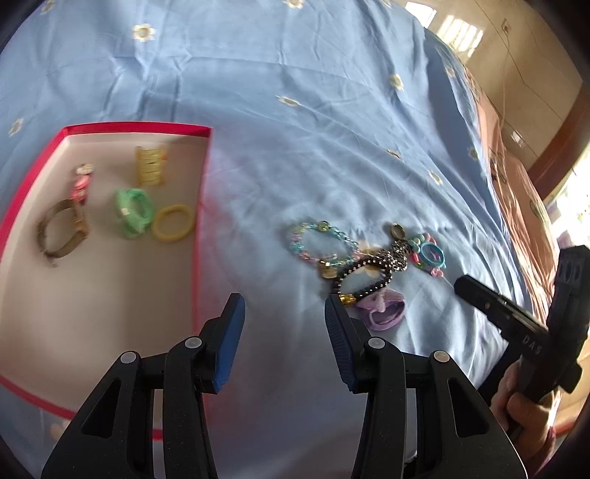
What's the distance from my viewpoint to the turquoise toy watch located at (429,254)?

The depth is 24.8 cm.

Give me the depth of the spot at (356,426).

Roughly 12.3 cm from the viewpoint.

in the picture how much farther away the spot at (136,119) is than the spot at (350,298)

by 7.2 cm

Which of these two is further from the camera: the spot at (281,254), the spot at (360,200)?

That would be the spot at (360,200).

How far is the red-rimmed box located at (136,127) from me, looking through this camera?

Depth: 19.8 cm.

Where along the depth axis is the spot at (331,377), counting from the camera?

Maybe 14.4 cm.

